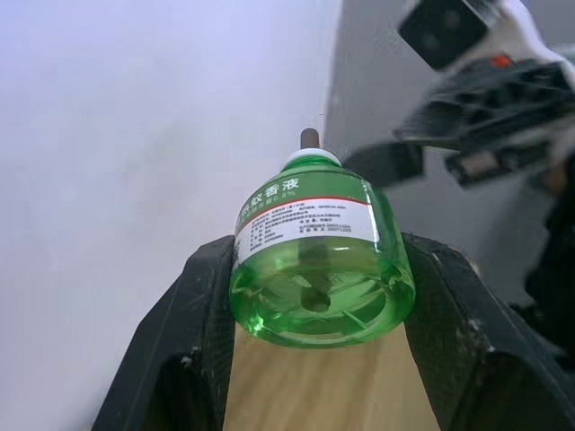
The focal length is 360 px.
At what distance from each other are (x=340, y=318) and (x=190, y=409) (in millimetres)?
38

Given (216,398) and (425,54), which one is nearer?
(216,398)

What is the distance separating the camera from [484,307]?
6.2 centimetres

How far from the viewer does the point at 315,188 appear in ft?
0.261

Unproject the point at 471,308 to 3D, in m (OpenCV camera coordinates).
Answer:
(0.033, 0.017, 0.062)

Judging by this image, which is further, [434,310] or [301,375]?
[301,375]

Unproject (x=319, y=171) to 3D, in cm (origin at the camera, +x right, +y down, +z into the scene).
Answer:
(0.8, -1.0, 8.6)

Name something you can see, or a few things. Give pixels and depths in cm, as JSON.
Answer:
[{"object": "bottle", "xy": [320, 260], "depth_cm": 6.9}]

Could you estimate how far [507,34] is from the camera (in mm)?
163

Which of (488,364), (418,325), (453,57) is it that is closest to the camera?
(488,364)

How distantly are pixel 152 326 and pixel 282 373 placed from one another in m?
0.303

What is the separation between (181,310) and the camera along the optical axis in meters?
0.066

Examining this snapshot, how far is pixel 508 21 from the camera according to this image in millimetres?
161

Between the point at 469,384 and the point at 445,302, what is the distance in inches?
0.57

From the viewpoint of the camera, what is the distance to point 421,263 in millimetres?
77

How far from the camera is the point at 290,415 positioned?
299 mm

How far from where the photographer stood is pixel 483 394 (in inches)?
2.37

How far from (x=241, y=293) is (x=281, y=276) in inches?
0.44
